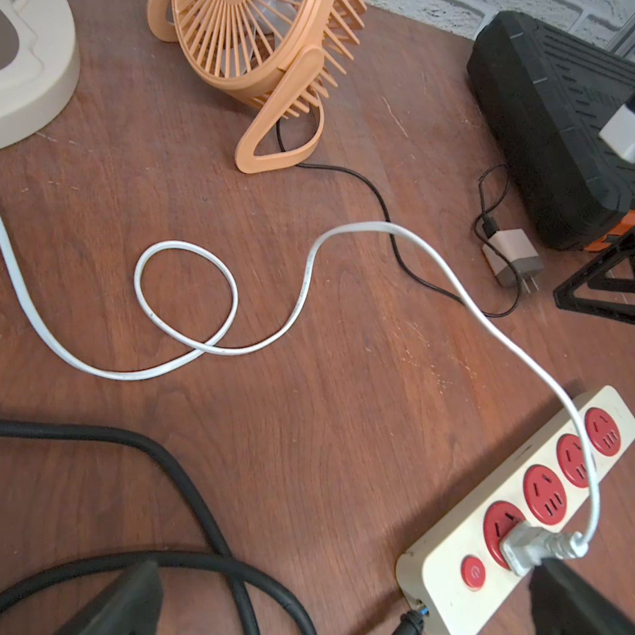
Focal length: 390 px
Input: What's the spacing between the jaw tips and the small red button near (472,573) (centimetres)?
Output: 15.7 cm.
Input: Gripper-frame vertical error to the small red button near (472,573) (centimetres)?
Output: Down by 11.6 cm.
